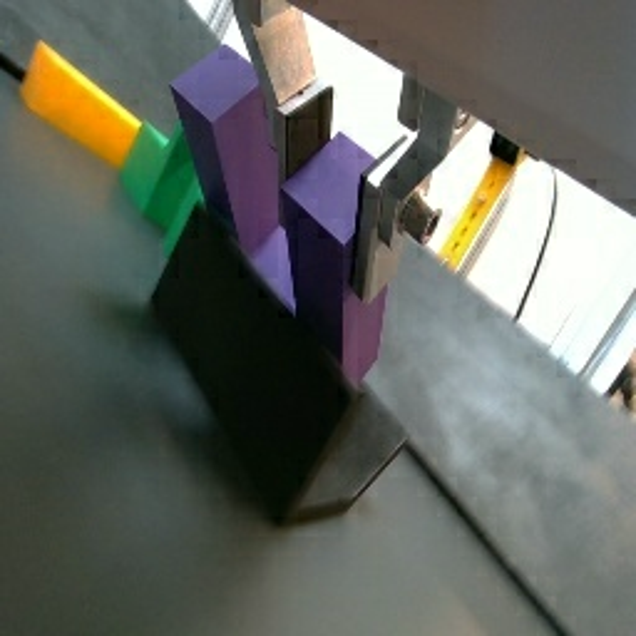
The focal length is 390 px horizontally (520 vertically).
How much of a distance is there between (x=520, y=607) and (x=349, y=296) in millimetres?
237

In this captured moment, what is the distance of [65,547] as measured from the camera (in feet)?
0.280

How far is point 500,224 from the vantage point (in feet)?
1.817

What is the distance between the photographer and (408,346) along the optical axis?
0.419 metres

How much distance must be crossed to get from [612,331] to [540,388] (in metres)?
0.137

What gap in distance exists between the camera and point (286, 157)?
133 millimetres

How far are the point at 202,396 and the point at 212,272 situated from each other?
1.74 inches

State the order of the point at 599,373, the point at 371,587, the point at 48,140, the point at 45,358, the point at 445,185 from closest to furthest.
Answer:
the point at 45,358 < the point at 371,587 < the point at 48,140 < the point at 599,373 < the point at 445,185

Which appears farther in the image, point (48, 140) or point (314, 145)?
point (48, 140)

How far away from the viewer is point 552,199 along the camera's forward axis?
0.484 meters

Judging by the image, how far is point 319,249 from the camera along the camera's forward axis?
0.132m

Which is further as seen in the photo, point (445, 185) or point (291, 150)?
point (445, 185)

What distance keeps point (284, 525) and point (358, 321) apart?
0.214ft

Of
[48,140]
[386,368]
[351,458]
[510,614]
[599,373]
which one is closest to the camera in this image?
[351,458]

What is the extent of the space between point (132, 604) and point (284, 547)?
61 mm

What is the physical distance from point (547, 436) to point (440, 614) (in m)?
0.244

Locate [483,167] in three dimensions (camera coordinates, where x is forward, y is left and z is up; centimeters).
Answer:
(58.2, -26.0, 17.3)

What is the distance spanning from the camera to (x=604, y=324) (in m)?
0.451

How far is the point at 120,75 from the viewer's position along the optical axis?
1.402 feet

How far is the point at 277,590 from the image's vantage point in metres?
0.121

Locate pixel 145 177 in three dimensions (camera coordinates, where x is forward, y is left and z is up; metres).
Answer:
(0.320, 0.137, 0.089)

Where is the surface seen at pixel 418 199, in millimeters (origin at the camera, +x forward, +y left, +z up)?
(109, -30, 25)

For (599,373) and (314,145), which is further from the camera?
(599,373)
